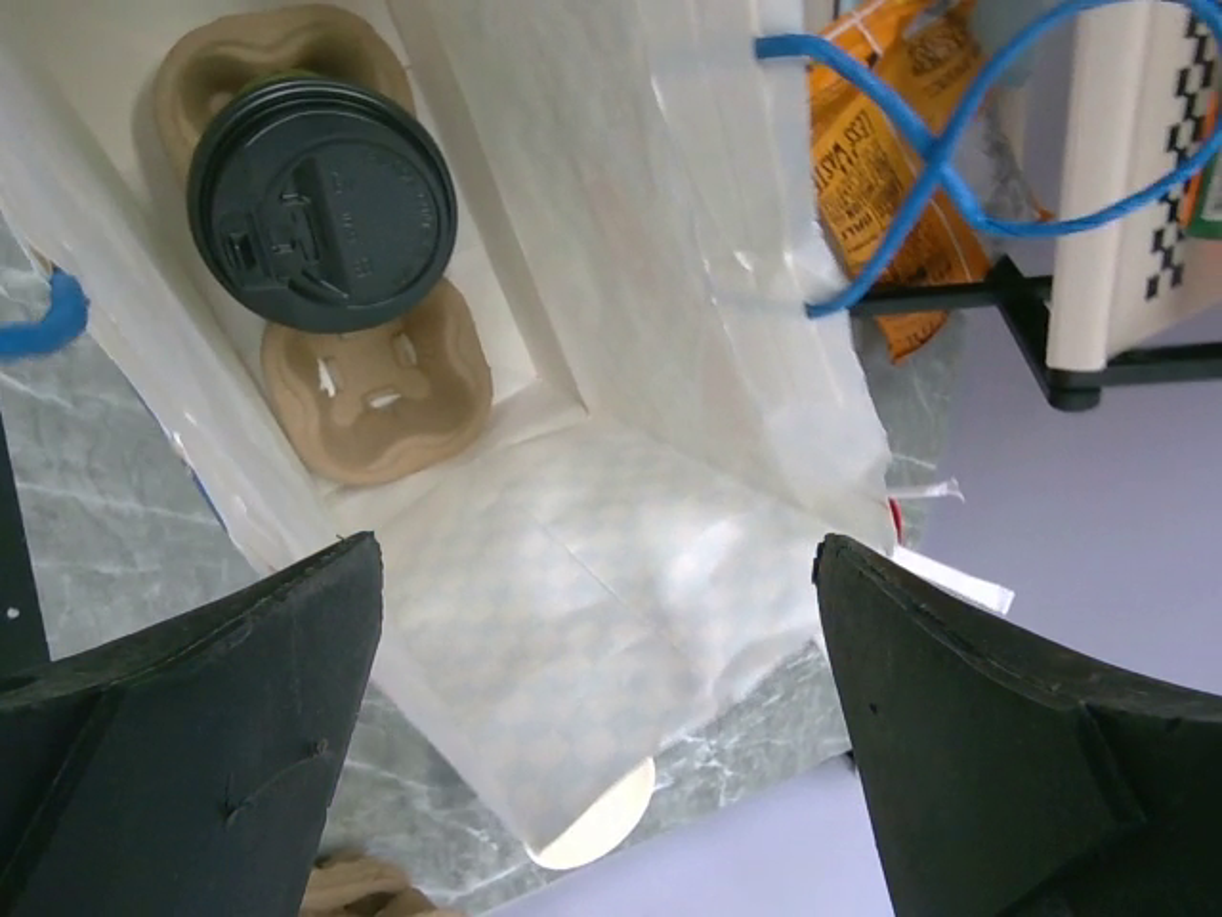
Let me know the depth of the black lid located at (319, 190).
(A) 11.5 centimeters
(B) 5.3 centimeters
(C) 25.1 centimeters
(D) 2.4 centimeters

C

Does the black lid located at (319, 190) have a width larger than 4 centimeters?
(A) No
(B) Yes

B

